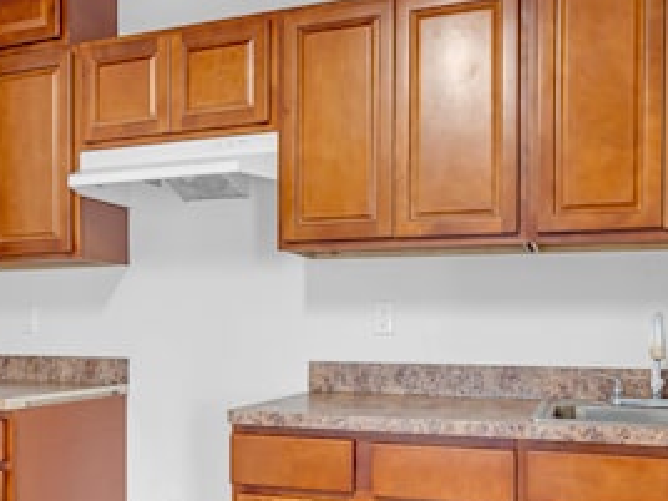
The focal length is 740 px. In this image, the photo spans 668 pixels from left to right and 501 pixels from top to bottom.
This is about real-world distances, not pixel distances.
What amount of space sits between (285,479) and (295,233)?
2.56 feet

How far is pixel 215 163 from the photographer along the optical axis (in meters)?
2.38

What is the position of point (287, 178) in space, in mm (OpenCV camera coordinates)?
(-149, -221, 2386)

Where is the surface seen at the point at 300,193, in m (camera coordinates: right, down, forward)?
(-0.11, -0.17, 2.37)

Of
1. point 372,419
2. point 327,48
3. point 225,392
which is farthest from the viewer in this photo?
point 225,392

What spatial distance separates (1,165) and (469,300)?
6.05ft

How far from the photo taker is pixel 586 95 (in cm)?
209

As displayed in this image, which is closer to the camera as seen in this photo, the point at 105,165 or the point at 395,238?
the point at 395,238

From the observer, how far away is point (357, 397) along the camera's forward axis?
247 centimetres

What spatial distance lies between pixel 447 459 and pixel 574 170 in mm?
870

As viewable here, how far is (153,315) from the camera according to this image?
9.75 feet

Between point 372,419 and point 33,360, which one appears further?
point 33,360

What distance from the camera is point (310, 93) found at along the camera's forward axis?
93.8 inches

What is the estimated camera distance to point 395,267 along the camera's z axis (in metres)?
2.62

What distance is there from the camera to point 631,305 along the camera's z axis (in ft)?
7.66

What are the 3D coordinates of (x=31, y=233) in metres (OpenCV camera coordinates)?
(-1.14, -0.06, 2.79)

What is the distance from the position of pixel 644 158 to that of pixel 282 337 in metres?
1.38

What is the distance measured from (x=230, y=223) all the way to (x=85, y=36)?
0.91 metres

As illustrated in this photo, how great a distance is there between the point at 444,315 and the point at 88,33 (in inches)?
68.9

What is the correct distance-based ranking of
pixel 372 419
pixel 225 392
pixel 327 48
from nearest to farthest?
pixel 372 419 → pixel 327 48 → pixel 225 392

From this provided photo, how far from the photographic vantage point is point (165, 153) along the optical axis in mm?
2597

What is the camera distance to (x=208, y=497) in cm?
279
